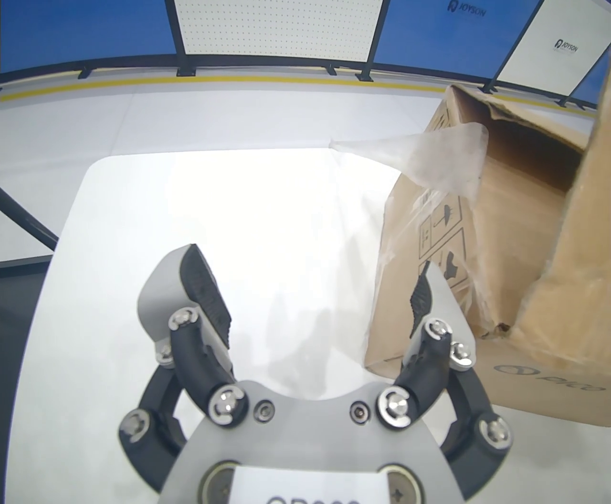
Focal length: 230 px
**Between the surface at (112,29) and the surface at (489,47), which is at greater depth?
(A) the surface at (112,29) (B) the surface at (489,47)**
(B) the surface at (489,47)

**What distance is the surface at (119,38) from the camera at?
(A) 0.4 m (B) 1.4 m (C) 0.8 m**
(B) 1.4 m

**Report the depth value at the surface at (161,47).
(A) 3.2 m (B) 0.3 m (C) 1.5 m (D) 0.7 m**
(C) 1.5 m

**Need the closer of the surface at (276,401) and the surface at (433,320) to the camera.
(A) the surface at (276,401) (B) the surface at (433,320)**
(A) the surface at (276,401)

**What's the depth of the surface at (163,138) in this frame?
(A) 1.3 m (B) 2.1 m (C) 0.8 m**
(A) 1.3 m

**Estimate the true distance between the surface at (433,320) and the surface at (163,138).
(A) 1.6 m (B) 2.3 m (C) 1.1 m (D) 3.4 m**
(A) 1.6 m

